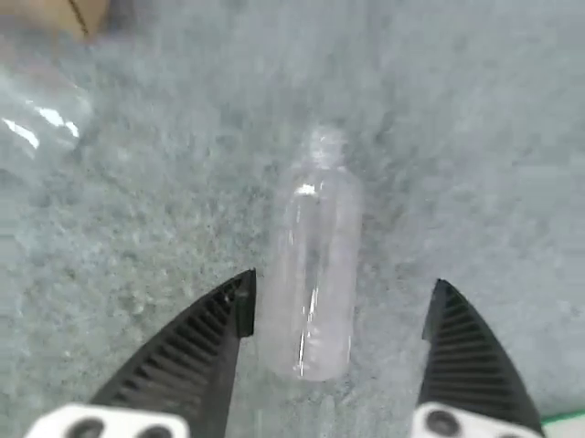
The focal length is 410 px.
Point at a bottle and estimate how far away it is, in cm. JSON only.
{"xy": [307, 297], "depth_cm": 22.3}
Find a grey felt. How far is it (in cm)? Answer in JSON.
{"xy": [455, 98], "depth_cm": 26.2}
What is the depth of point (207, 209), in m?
0.209
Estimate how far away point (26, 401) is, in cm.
18.2
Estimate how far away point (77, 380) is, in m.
0.189
